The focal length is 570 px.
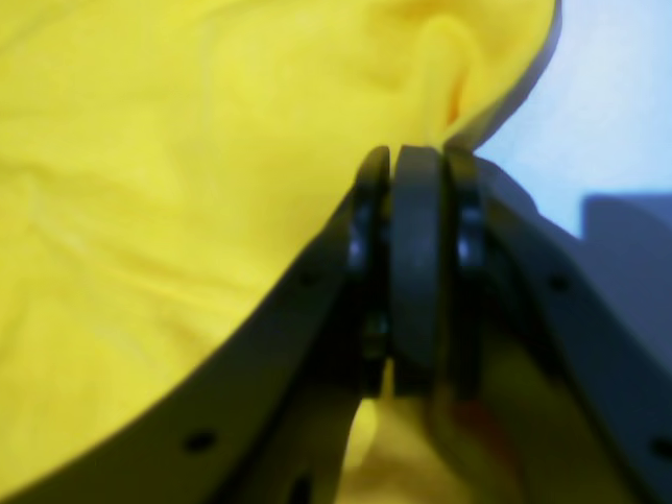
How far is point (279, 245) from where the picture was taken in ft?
0.48

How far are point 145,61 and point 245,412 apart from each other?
127 mm

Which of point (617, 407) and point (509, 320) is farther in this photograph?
point (509, 320)

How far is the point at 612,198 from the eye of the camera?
111 mm

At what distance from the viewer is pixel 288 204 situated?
0.14 metres

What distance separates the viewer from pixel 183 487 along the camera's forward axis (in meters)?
0.06

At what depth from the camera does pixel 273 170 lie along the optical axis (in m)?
0.14

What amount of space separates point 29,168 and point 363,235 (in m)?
0.12

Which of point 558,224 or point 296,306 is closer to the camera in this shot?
point 296,306

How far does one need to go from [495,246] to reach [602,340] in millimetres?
26

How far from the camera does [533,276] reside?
80mm

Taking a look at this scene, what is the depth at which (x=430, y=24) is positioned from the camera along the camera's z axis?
0.390 ft

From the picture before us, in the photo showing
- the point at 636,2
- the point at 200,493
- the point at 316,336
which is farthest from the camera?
the point at 636,2

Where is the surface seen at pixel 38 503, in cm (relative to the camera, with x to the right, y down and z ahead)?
(-2.6, 2.2, 5.5)

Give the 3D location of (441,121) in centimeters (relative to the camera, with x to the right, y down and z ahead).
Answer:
(2.3, -2.7, 11.8)

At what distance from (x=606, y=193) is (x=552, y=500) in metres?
0.07

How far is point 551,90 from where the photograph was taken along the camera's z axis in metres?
0.11

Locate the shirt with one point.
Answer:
[126,125]
